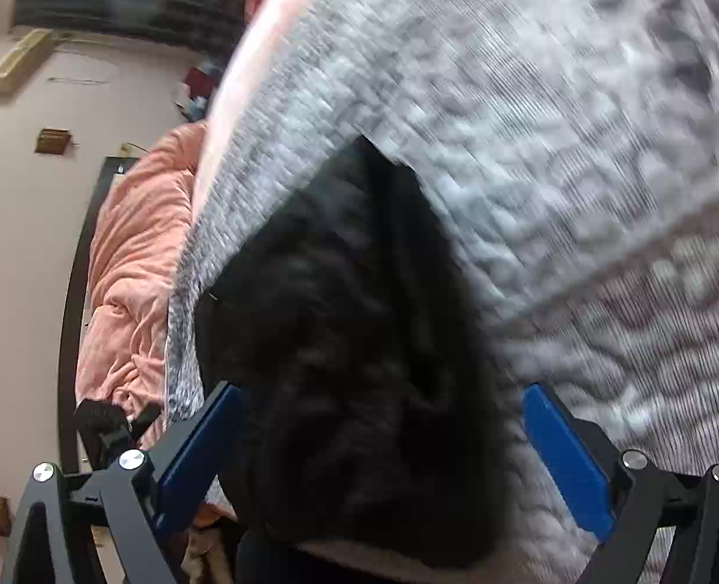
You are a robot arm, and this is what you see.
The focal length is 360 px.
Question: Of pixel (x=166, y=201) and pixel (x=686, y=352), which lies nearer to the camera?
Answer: The nearer one is pixel (x=686, y=352).

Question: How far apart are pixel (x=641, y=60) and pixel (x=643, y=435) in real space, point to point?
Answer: Looks like 16.2 cm.

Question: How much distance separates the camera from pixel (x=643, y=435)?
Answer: 10.1 cm.

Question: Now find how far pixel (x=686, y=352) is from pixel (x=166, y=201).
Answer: My estimate is 148.3 cm.

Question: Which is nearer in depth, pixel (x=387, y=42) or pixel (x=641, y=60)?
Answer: Going with pixel (x=641, y=60).

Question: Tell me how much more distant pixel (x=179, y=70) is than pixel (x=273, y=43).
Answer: Depth difference is 176.9 cm.

